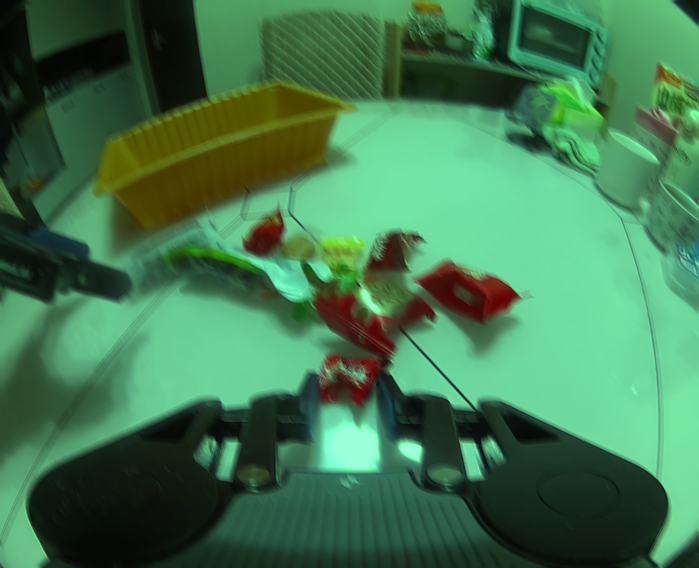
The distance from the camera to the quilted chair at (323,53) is 883 millimeters.
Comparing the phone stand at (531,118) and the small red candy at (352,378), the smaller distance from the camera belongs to the small red candy.
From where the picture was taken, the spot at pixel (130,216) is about 302 millimeters away.
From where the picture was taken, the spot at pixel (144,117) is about 2238 millimeters away.
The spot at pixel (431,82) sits 1142 millimeters from the camera.
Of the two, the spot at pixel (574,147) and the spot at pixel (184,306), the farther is the spot at pixel (574,147).
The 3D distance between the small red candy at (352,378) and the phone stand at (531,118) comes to 473 millimeters.
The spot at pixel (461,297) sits 193 millimeters from the camera.
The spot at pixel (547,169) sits 364 millimeters from the camera.
